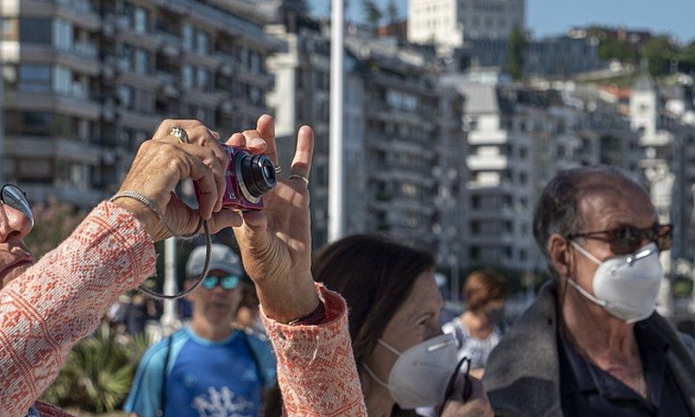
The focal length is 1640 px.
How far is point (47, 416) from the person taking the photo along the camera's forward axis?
7.80 feet

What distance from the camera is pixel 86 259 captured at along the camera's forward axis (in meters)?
1.95

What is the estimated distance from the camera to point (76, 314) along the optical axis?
76.0 inches

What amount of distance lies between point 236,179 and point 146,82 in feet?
254

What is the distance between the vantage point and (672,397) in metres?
4.01

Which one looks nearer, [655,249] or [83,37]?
[655,249]

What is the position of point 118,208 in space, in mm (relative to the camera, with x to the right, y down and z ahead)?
(-283, -1, 2025)

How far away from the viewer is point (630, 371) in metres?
4.07

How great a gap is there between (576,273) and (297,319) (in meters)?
1.90

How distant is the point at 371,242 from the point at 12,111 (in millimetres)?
68725

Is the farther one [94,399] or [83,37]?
[83,37]

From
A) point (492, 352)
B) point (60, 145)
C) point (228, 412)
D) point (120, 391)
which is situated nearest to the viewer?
point (492, 352)

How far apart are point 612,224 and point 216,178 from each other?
2.30 m

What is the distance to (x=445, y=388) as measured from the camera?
3.59m

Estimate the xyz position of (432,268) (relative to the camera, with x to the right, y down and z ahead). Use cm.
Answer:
(20, 14, 378)

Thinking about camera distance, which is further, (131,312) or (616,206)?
(131,312)

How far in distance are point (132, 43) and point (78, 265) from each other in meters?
77.1

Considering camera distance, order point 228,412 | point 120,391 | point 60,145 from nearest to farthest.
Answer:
point 228,412 → point 120,391 → point 60,145

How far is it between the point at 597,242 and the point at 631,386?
42cm

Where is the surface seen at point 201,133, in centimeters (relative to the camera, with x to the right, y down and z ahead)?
(-19, -10, 215)

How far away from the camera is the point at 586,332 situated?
417cm

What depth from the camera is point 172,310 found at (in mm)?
24355

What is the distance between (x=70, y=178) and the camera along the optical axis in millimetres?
72007
